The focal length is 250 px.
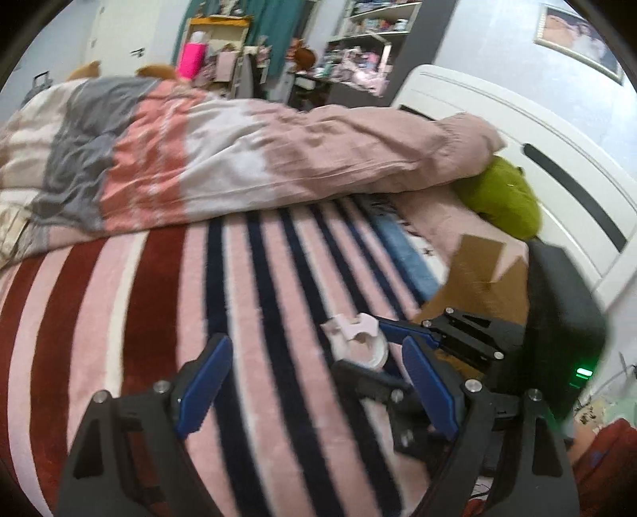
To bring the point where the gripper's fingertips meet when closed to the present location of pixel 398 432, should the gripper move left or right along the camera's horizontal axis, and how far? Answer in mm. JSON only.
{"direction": "right", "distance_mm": 46}

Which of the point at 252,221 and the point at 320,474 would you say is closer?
the point at 320,474

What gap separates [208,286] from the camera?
30.6 cm

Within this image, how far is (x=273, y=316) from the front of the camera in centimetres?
30.7

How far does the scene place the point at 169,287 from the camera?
0.925ft

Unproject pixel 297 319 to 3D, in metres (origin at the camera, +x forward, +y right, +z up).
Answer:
(0.314, -0.025, -0.066)

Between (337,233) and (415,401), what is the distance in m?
0.39

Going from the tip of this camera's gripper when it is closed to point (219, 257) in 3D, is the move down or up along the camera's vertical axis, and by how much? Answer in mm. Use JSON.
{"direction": "up", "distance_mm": 53}

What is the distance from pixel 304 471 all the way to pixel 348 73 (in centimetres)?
178.6

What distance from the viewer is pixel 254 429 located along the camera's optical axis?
0.20 metres

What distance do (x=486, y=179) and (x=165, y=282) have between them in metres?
0.82

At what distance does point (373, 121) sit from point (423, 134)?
0.405ft

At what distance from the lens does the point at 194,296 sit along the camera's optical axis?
0.942 feet

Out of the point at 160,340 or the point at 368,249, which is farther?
the point at 368,249

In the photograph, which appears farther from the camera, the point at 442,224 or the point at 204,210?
the point at 442,224

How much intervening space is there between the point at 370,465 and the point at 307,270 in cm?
29.2

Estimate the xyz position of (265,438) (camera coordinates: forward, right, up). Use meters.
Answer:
(0.196, -0.051, -0.168)

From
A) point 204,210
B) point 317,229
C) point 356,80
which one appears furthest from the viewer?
point 356,80

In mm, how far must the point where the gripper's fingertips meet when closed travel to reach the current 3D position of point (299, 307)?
202

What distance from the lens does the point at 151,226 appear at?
337 millimetres

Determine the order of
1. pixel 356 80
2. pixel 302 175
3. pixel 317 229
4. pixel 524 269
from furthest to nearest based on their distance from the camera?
1. pixel 356 80
2. pixel 317 229
3. pixel 302 175
4. pixel 524 269

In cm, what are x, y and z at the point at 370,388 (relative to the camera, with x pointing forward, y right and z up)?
(14.3, 3.5, -7.8)

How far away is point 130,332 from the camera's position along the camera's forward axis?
219mm

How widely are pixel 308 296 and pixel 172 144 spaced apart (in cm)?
34.6

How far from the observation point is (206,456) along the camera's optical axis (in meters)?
0.16

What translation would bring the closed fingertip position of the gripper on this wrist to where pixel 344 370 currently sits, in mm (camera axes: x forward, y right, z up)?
(27, 19, -35)

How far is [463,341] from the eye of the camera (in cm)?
15.0
